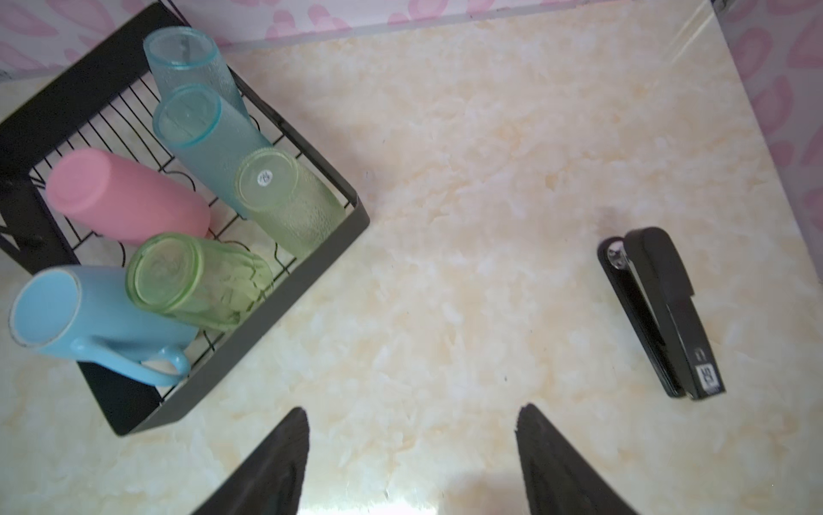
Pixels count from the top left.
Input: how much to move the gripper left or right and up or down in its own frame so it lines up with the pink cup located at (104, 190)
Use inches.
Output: 9.9 in left, 1.1 in up.
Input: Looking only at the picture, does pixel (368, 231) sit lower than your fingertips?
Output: No.
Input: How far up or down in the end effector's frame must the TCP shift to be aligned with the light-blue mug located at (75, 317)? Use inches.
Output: 1.7 in down.
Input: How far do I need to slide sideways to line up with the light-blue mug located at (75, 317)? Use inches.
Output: 9.6 in left.
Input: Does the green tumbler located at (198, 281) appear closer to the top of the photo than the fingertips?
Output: Yes.
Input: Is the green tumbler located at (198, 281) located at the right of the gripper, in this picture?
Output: No.
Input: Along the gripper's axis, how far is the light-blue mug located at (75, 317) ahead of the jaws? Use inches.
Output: 4.4 in.
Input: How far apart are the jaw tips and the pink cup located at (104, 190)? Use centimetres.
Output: 31.0 cm.
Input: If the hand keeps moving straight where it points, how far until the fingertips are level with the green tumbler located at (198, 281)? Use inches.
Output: 5.2 in.
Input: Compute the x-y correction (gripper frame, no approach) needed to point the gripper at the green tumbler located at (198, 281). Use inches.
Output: 6.4 in left, 1.1 in down.
